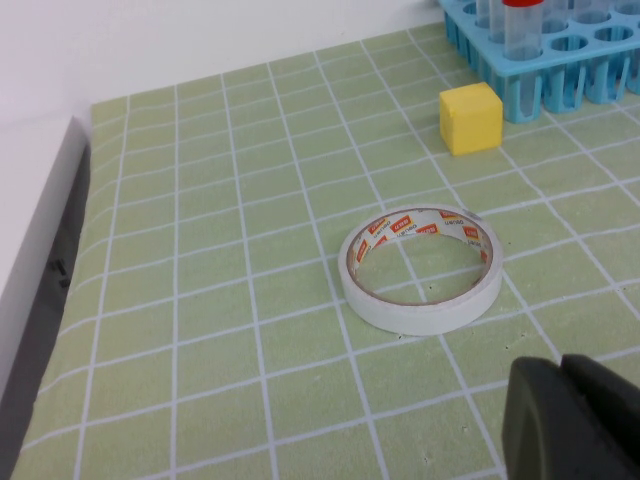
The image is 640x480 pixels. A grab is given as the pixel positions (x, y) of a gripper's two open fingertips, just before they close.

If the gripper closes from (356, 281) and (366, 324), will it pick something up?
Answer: No

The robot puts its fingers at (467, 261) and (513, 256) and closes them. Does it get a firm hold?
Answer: Yes

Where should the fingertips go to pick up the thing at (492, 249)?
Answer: [[322, 280], [377, 275]]

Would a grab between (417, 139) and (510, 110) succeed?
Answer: No

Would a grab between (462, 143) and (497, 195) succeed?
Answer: No

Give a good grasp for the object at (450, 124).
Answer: [[430, 144], [518, 130]]

